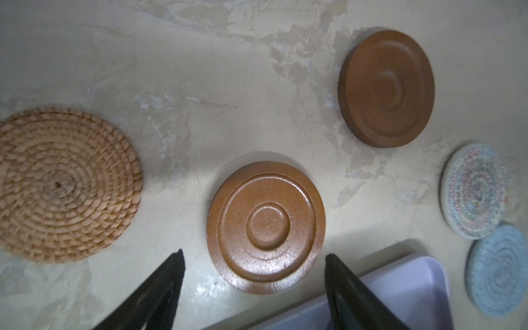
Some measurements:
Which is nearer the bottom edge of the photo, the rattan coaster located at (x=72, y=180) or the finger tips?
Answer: The finger tips are nearer the bottom of the photo than the rattan coaster located at (x=72, y=180).
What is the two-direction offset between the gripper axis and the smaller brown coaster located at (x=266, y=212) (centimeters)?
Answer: You'd move 1.4 centimeters to the right and 2.8 centimeters down.
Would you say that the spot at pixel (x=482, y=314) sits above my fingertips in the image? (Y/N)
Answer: N.
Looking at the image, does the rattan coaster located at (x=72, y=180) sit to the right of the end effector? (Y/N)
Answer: N.
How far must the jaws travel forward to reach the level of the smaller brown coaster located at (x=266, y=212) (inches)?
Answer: About 2.7 inches.
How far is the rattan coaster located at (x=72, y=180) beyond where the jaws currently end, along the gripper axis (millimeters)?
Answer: Roughly 56 millimeters.
